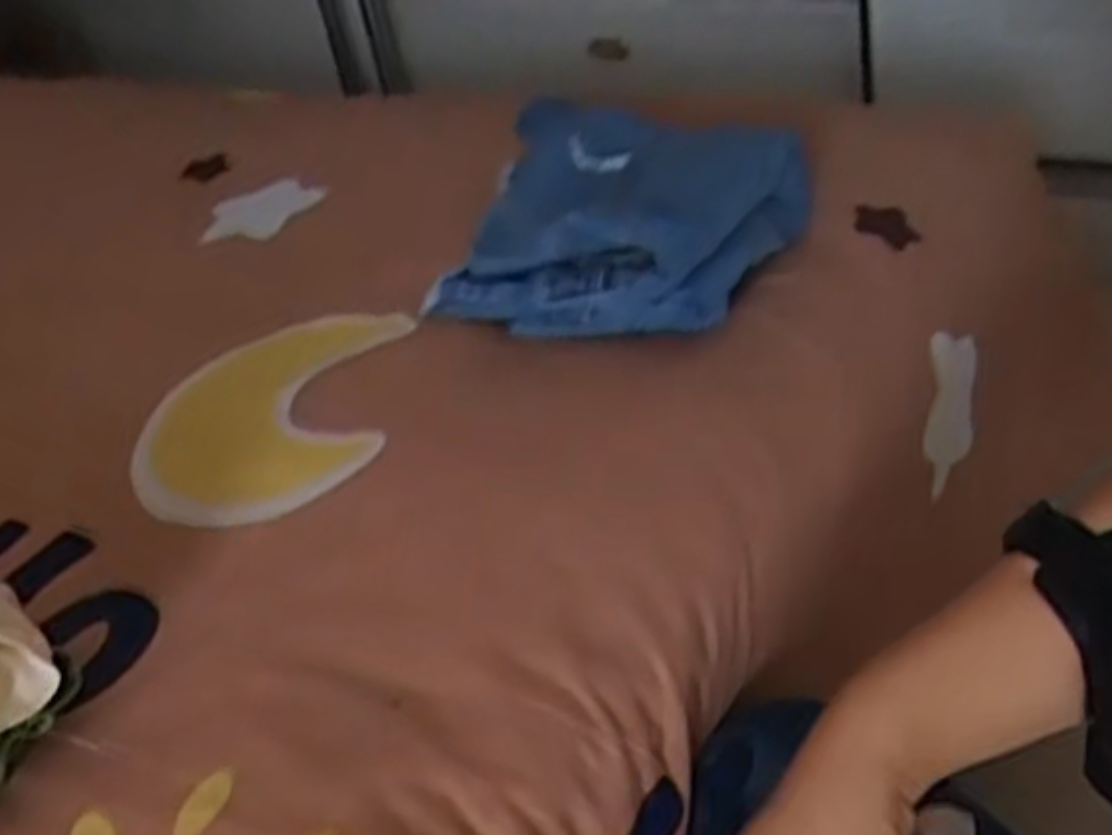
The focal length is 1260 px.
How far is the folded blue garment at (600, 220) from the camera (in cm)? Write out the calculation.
Endpoints: (431, 312), (802, 146)
Actual span ≈ 27.0 cm
Span in pixels = √((802 - 431)² + (312 - 146)²) = 406 px
Distance = focal length · actual span / span in pixels = 1260 · 27.0 / 406 = 83.8 cm
